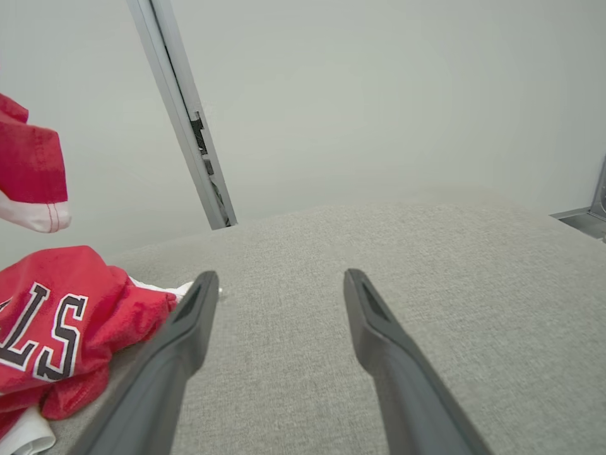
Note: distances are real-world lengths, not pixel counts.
Question: Report the point-to-point distance between the spot at (295, 184) and the spot at (24, 41). No need to be exact. Write numbers in words.
Answer: Fifty-nine centimetres

Question: Distance of the spot at (310, 421) relative to the spot at (67, 44)? No need to be exact. Write numbers in words.
Answer: Seventy-one centimetres

Question: Could you estimate how much farther the spot at (125, 25) is from the camera than the spot at (38, 424)? No need to be exact. Write numbers in words.
Answer: Thirty-five centimetres

Question: distance between the spot at (125, 25) and the spot at (38, 424)? No need to be exact. Write numbers in words.
Answer: Sixty-three centimetres

Question: what is distance of the spot at (67, 44) to the camera
No need to be exact. Write numbers in words.
Answer: Fifty-two centimetres

Question: What's the distance from my viewpoint to the spot at (24, 41)? No need to be exact. Write numbers in words.
Answer: Fifty centimetres

Question: what depth is the spot at (337, 50) at
No need to be exact. Write numbers in words.
Answer: Sixty-two centimetres

